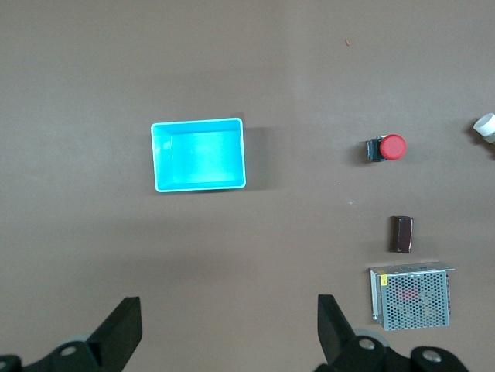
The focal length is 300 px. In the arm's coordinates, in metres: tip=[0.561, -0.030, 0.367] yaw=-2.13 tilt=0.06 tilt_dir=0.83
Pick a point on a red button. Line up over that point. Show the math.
Red button: at (392, 145)
Where the gripper would land: (256, 207)
Gap right in the image ≈ 0.211 m
Gap up in the image ≈ 0.102 m
Image right, in the arm's axes = (cos(yaw), sin(yaw)) = (cos(-2.13), sin(-2.13)) = (-0.531, -0.848)
Image up, in the arm's axes = (-sin(yaw), cos(yaw)) = (0.848, -0.531)
Move = gap right × image right + gap up × image up = 0.211 × (-0.531, -0.848) + 0.102 × (0.848, -0.531) = (-0.026, -0.233) m
Goal = tip + move = (0.561, -0.030) + (-0.026, -0.233) = (0.535, -0.263) m
Distance to move = √((-0.026)² + (-0.233)²) = 0.234 m
Lined up before moving (within 0.02 m)? 0.234 ≥ 0.02, so no
